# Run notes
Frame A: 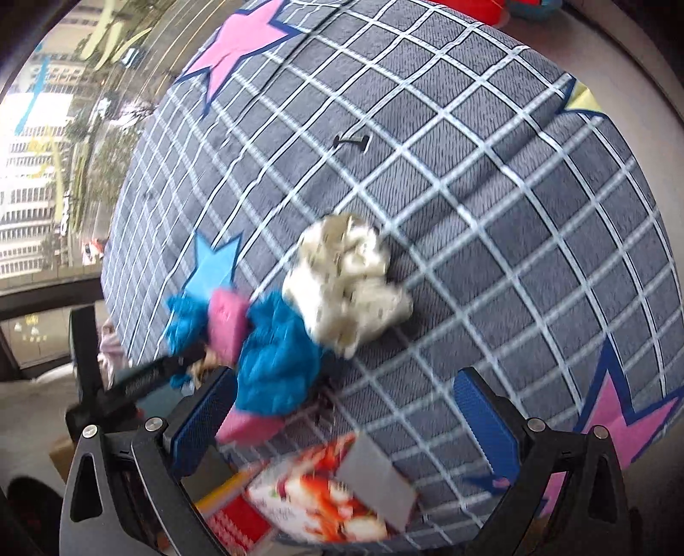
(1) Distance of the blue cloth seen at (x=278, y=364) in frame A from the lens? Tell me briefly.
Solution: About 16.1 centimeters.
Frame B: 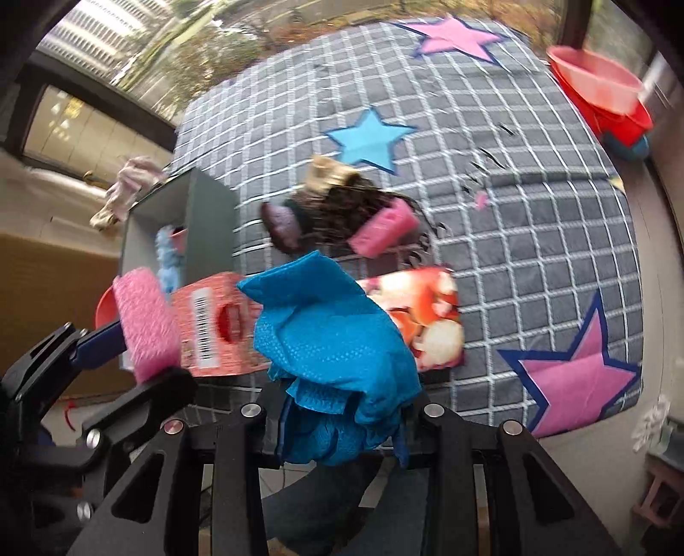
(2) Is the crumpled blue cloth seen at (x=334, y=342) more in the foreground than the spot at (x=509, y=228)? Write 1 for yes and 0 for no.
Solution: 1
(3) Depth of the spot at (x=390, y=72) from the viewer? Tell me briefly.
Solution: Estimated at 31.9 centimeters.
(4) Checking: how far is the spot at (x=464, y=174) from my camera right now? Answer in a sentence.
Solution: The camera is 27.4 centimeters from the spot at (x=464, y=174).
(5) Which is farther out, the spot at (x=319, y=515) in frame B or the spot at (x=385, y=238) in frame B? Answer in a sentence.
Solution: The more distant is the spot at (x=319, y=515) in frame B.
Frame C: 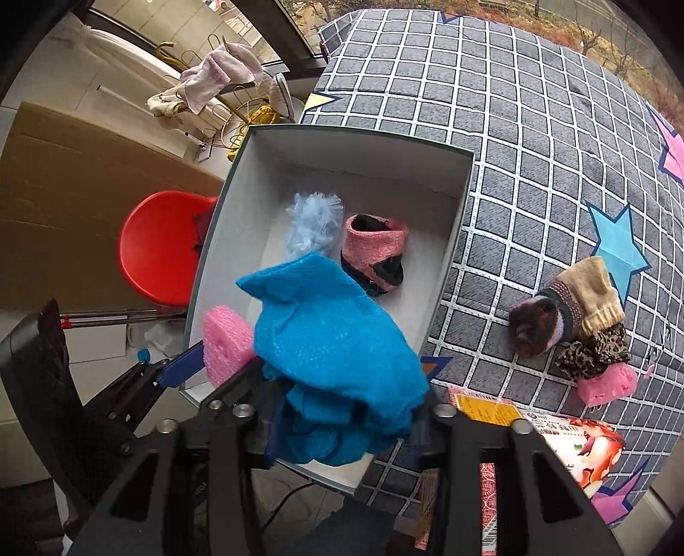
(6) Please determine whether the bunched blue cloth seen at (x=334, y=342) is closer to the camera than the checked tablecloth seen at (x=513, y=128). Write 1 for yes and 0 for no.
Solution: 1
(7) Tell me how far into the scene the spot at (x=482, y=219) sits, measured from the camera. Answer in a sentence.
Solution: That's 23.2 centimeters.
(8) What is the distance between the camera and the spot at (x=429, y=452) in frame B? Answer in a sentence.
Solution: The spot at (x=429, y=452) in frame B sits about 6.5 centimeters away.
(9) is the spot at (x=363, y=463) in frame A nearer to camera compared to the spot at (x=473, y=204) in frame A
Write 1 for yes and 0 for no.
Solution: 0
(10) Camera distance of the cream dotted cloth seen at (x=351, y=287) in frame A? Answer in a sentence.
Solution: The cream dotted cloth seen at (x=351, y=287) in frame A sits about 15.8 centimeters away.
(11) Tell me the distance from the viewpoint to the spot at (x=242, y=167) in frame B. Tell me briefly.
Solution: Somewhere near 38.0 centimeters.
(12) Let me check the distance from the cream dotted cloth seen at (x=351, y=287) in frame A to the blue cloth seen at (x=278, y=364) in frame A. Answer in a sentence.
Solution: That's roughly 6.7 centimeters.
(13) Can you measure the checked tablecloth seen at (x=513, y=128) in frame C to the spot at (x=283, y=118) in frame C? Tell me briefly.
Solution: Somewhere around 92.5 centimeters.
